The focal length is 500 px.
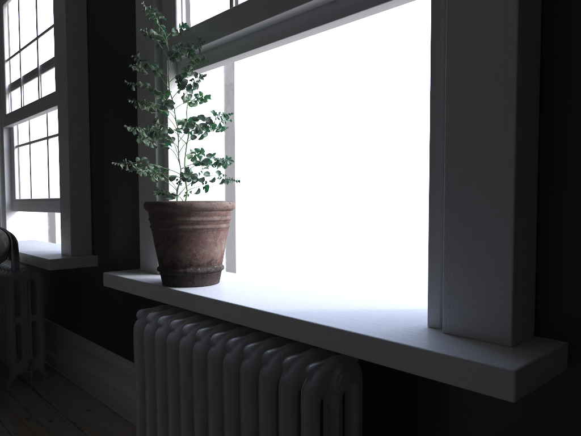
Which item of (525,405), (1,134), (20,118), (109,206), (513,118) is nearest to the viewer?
(513,118)

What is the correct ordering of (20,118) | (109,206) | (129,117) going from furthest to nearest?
(20,118) > (109,206) > (129,117)

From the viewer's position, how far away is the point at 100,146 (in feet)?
10.3

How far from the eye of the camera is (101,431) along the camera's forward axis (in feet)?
9.02

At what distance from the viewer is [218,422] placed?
64.9 inches

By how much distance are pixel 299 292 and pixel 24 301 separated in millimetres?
2469

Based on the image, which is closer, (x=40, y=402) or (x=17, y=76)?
(x=40, y=402)

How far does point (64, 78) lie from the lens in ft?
10.4

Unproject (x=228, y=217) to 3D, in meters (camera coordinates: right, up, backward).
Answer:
(-0.25, 0.05, -2.08)

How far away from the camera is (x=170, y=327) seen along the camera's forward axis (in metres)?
1.83

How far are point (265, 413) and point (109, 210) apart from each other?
2.02 meters

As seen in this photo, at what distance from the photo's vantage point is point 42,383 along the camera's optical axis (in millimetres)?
3491

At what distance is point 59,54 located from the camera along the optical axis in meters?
3.20

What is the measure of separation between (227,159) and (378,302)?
818 mm

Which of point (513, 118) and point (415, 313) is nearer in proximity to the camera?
point (513, 118)

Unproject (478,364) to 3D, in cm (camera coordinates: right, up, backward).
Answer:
(40, -29, -106)

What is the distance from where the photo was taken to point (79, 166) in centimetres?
320

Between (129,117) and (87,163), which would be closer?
(129,117)

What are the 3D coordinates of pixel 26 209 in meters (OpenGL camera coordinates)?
(-2.14, 0.15, -4.09)

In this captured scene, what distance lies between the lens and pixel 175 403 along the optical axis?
1837mm

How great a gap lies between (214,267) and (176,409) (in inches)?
21.7

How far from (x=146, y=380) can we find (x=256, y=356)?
668mm

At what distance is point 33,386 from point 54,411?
1.79 feet
